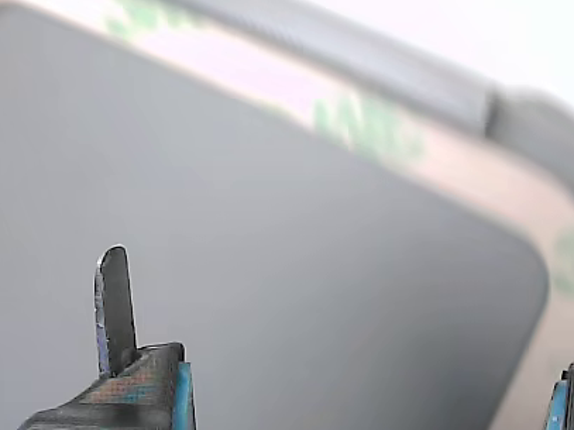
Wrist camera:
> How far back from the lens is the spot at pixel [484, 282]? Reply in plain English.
Somewhere near 20.4 cm.
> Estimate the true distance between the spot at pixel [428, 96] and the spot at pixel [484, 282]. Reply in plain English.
Somewhere around 4.4 cm.
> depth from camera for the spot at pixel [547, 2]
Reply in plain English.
Around 23.6 cm.
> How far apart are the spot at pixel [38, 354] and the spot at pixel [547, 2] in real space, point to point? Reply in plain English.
About 15.9 cm.
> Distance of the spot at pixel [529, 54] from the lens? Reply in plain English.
That's 24.0 cm.
